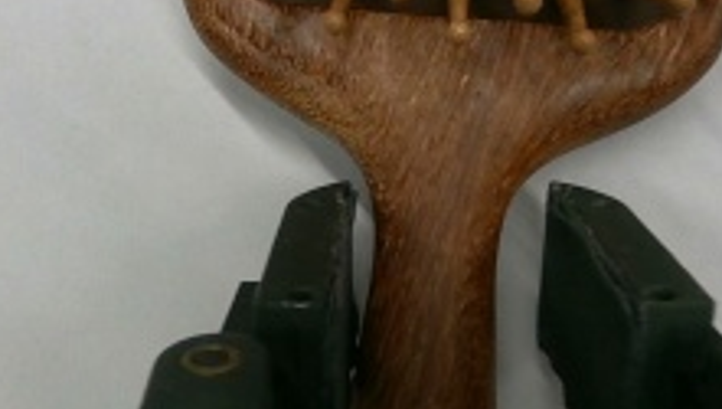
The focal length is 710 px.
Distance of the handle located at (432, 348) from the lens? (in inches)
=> 3.2 in
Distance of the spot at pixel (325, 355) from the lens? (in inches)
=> 2.8 in
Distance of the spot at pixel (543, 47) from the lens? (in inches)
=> 3.4 in
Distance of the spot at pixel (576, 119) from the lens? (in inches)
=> 3.4 in
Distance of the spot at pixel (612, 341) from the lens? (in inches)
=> 2.8 in
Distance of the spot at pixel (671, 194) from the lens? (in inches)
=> 4.4 in
